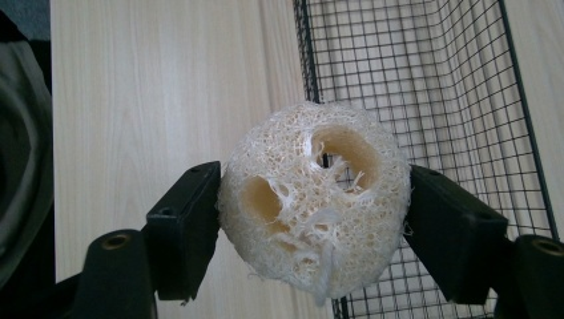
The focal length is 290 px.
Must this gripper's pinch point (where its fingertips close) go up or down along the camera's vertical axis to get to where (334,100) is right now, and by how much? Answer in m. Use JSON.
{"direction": "up", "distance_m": 0.064}

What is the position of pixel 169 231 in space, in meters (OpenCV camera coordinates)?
(-0.026, 0.017, 0.066)

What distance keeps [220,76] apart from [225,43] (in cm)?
3.6

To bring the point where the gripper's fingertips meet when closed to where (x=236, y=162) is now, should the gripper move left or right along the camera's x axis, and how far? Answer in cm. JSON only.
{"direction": "left", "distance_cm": 2.2}

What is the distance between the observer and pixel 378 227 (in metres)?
0.080

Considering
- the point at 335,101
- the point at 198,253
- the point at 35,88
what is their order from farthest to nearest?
the point at 35,88 > the point at 335,101 > the point at 198,253

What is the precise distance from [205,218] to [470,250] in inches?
2.60

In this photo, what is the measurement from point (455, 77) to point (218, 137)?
239 mm

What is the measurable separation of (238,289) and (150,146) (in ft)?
0.509

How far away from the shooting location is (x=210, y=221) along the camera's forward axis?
0.279 ft

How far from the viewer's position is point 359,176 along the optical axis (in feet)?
0.275

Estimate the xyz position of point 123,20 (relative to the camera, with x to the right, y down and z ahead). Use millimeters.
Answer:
(-162, -142, 293)

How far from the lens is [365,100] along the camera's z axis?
281 millimetres

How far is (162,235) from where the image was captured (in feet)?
0.218

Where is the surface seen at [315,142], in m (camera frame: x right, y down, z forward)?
(0.010, -0.005, 0.085)

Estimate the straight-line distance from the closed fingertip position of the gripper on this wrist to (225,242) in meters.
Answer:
0.176

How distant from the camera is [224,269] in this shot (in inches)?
10.20

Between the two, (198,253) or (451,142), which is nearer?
(198,253)

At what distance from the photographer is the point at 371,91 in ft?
0.925

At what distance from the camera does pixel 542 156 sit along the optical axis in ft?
0.891

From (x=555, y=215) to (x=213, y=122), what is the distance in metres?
0.330

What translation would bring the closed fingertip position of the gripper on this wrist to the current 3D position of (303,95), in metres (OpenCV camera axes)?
(0.013, -0.069, 0.169)

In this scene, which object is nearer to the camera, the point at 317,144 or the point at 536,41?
the point at 317,144

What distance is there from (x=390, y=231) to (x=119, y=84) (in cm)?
29.4

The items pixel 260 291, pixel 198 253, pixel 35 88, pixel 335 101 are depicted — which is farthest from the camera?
pixel 35 88

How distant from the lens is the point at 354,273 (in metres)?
0.079

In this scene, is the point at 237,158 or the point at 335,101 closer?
the point at 237,158
